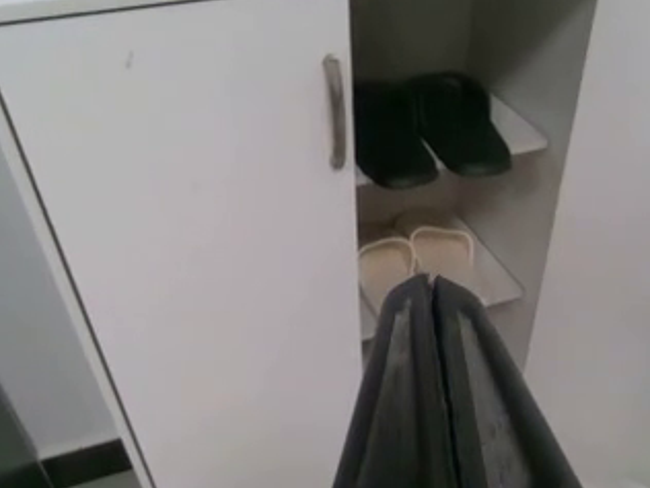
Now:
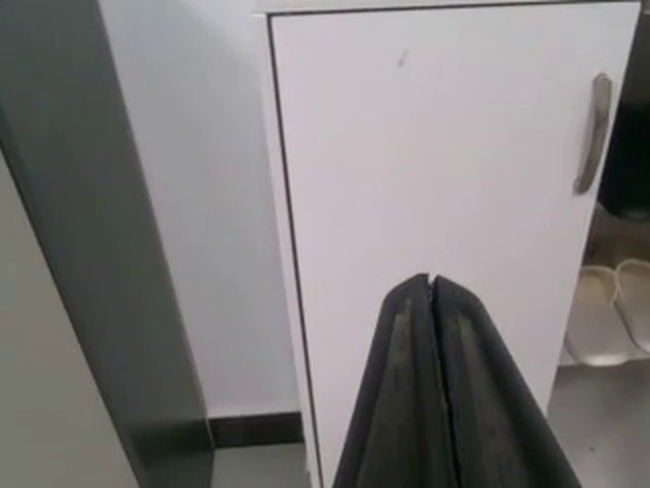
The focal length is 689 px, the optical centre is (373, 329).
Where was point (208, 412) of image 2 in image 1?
[39, 453]
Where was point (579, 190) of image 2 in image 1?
[335, 167]
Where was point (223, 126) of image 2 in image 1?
out of view
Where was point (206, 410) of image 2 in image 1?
[36, 452]
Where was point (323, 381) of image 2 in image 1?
[132, 396]
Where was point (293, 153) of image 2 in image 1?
[35, 169]
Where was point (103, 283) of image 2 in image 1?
out of view
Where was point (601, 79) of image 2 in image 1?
[329, 60]
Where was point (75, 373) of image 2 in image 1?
out of view
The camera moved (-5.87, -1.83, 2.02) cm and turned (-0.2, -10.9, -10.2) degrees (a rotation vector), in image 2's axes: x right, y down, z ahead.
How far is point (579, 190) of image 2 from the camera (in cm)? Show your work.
Same point in image 1: (335, 167)
Lens distortion: small
Without the rotation = (335, 167) rotated by (0.2, 10.9, 10.2) degrees = (496, 170)
Shift in x = 496 - 579 = -83 px
Pixels from centre = 496 - 373 = 123 px
Depth = (focal length * move right - pixels from centre * move ahead) / shift = (689 * (-5.87) - 123 * 2.02) / (-83) = (-4044.43 - 248.46) / (-83) = -4292.89 / (-83) = 51.7 cm
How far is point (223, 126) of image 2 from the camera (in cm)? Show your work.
Same point in image 1: out of view, so can't triangulate
Depth ≈ 74.4 cm
